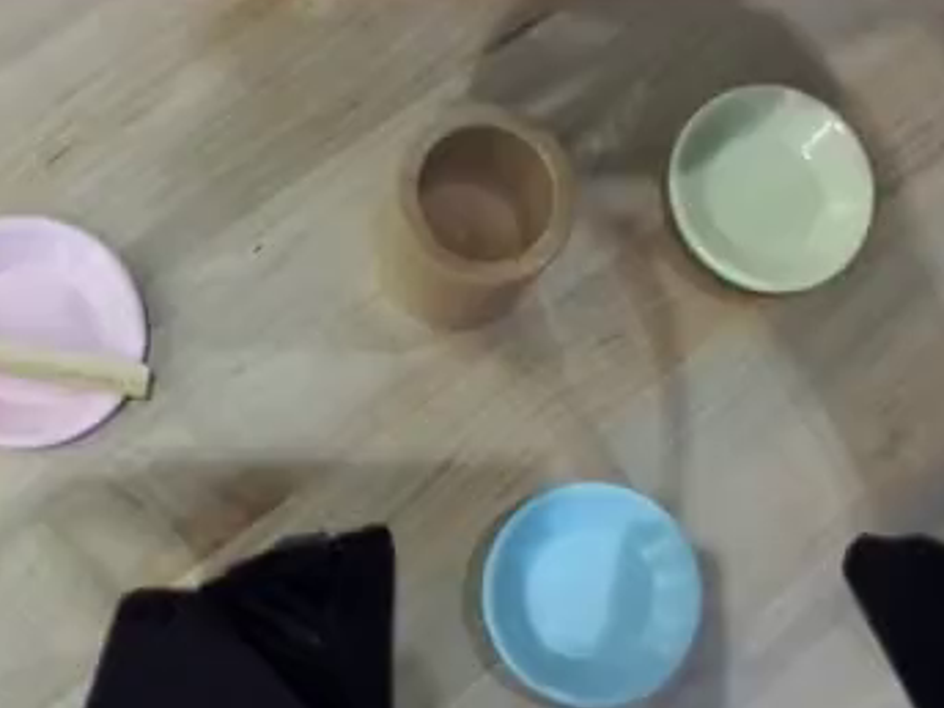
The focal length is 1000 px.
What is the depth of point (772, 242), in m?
0.378
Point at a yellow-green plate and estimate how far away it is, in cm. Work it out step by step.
Pixel: (775, 187)
Endpoints: (665, 190), (874, 190)
Span in the image = 874 - 665 = 209 px
Physical span ≈ 8.1 cm
Depth = focal length * physical span / span in the image = 1000 * 8.1 / 209 = 38.8 cm
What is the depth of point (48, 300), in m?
0.343
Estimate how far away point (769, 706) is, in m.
0.366
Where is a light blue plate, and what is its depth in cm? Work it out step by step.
Pixel: (588, 594)
Endpoints: (478, 596), (701, 596)
Span in the image = 701 - 478 = 223 px
Physical span ≈ 8.0 cm
Depth = focal length * physical span / span in the image = 1000 * 8.0 / 223 = 35.9 cm
